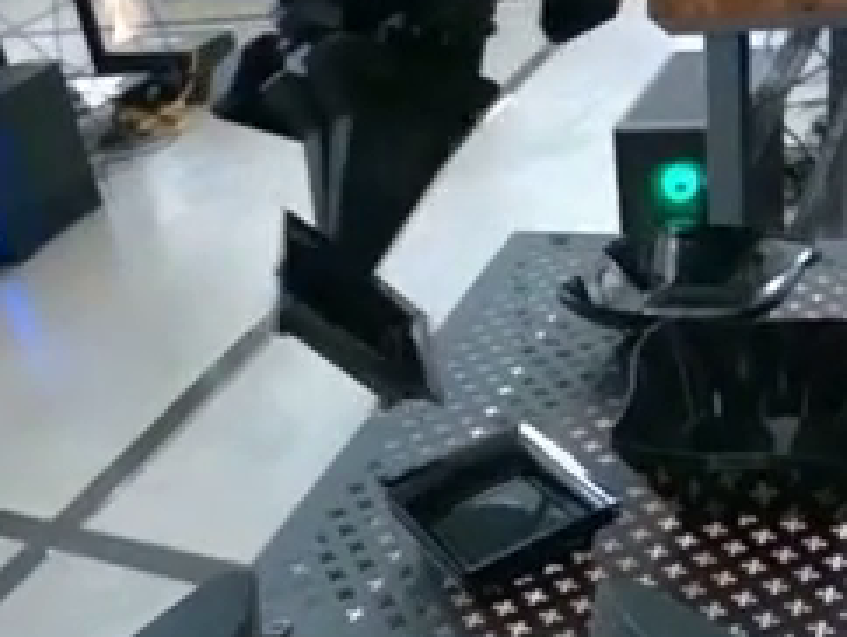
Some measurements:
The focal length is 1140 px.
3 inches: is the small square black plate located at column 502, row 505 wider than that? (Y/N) N
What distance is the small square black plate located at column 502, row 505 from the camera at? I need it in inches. About 15.4 inches
